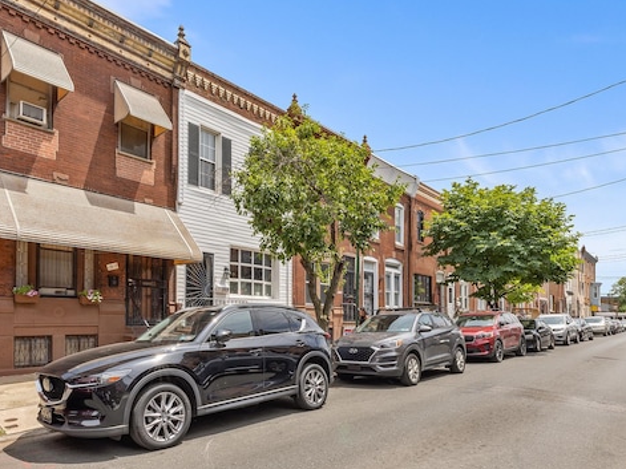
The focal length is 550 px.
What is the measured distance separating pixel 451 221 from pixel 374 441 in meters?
18.4

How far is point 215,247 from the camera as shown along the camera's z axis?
15643 mm

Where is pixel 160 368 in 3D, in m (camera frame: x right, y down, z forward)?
(-1.85, 1.62, 6.56)

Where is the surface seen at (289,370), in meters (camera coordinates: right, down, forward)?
(-0.37, 2.06, 8.41)

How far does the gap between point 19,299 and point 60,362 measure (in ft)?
15.4

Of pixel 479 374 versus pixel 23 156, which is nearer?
pixel 23 156

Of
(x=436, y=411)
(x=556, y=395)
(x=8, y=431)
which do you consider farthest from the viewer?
(x=556, y=395)

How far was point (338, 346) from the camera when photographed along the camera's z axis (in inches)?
478

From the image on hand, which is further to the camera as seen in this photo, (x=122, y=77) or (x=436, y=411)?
(x=122, y=77)

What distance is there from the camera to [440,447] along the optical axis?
21.9 ft

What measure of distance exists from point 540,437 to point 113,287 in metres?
9.26

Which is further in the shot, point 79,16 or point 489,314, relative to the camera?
point 489,314

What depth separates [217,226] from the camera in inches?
622

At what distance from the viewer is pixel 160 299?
13804 millimetres

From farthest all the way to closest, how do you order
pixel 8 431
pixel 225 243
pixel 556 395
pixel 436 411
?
1. pixel 225 243
2. pixel 556 395
3. pixel 436 411
4. pixel 8 431

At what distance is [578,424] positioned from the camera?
8245mm

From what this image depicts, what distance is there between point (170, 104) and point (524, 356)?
14866mm

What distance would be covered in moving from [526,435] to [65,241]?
27.8 ft

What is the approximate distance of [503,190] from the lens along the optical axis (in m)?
24.9

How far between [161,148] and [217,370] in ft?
28.1

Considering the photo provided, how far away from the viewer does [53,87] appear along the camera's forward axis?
37.8 ft

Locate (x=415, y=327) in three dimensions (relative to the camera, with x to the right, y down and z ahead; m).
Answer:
(2.26, 2.07, 12.53)

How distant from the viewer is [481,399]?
10.1 meters
